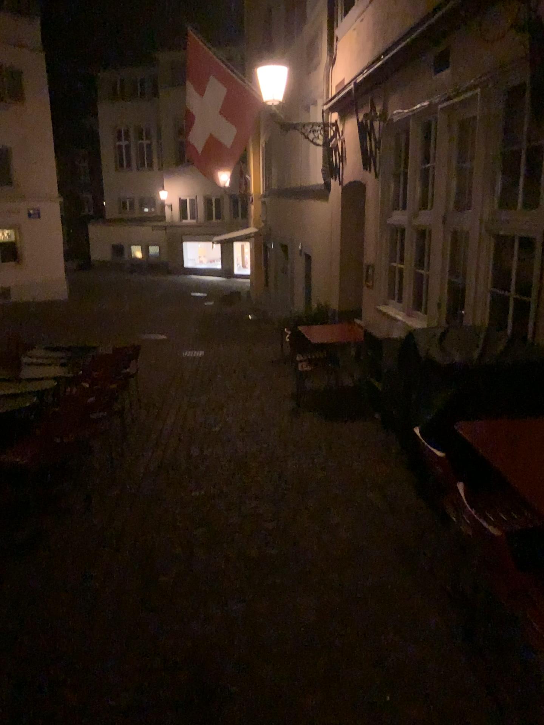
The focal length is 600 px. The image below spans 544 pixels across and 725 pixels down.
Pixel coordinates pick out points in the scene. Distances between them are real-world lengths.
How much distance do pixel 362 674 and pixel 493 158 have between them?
389cm

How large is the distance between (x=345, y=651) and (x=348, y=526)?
3.71 ft

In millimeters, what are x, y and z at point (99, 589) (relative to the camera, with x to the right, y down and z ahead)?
(-834, 1140, 2928)

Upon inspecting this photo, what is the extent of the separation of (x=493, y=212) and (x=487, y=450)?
8.86ft

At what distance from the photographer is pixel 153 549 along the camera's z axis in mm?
3311

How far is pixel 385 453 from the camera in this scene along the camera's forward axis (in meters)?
4.78

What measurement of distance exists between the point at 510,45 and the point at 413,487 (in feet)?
10.3

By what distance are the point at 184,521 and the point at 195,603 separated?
904mm

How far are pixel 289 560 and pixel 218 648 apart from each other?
2.48ft

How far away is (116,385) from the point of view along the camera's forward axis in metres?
4.59

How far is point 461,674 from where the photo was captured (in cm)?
223

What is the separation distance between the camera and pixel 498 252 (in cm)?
464

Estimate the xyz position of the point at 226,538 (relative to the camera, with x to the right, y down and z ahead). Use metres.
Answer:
(-0.25, 1.03, 3.40)

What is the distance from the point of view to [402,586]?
2.84 metres

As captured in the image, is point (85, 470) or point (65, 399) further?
point (85, 470)

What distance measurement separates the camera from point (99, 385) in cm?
455

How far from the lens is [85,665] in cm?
236

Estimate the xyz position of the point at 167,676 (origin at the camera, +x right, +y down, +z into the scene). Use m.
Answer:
(-0.39, 1.21, 2.26)

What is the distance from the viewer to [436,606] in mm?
2674
